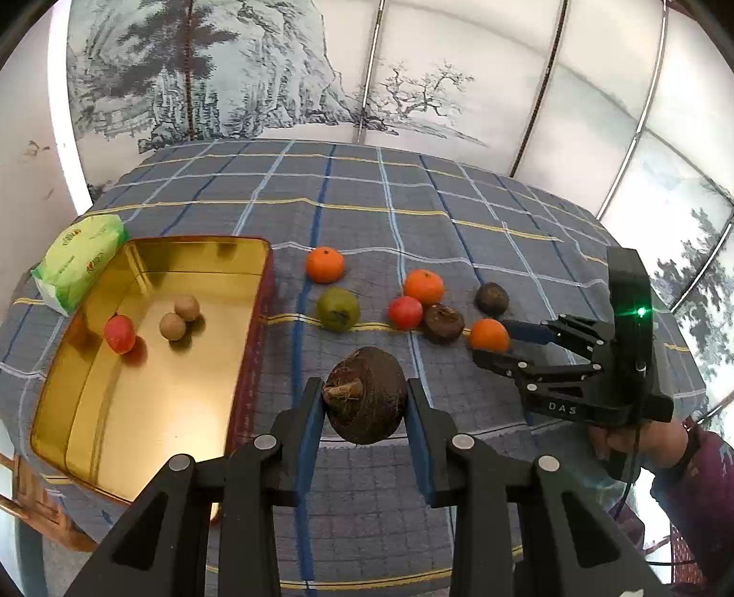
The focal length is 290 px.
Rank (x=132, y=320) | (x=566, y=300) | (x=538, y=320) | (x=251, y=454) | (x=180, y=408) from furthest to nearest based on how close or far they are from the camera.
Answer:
(x=566, y=300)
(x=538, y=320)
(x=132, y=320)
(x=180, y=408)
(x=251, y=454)

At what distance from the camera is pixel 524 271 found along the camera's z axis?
14.88 inches

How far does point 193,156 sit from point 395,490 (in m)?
0.708

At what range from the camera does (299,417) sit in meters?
0.086

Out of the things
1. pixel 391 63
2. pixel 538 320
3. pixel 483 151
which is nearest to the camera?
pixel 538 320

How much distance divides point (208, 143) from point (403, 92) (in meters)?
0.529

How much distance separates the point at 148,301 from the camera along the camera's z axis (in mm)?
242

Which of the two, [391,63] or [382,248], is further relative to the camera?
[391,63]

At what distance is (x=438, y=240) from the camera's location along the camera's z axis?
0.385 meters

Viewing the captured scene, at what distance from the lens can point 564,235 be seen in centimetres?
51.3

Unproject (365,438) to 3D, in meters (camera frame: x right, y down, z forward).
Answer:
(0.000, 0.054, 0.104)

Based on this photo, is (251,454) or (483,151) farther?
(483,151)

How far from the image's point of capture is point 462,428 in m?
0.202

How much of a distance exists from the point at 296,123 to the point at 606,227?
3.910ft

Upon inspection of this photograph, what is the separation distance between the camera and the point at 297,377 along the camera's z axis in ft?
0.715

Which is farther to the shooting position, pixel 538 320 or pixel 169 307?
pixel 538 320

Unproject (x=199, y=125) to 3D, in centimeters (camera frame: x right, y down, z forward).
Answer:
(-47.4, -50.0, 62.7)

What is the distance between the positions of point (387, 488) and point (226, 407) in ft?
0.433

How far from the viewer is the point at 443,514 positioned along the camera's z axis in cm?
15.8

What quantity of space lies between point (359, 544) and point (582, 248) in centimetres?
64.4

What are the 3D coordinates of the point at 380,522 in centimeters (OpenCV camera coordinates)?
(0.9, 14.7, 15.2)

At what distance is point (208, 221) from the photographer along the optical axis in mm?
346

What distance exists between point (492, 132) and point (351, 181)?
0.551 metres
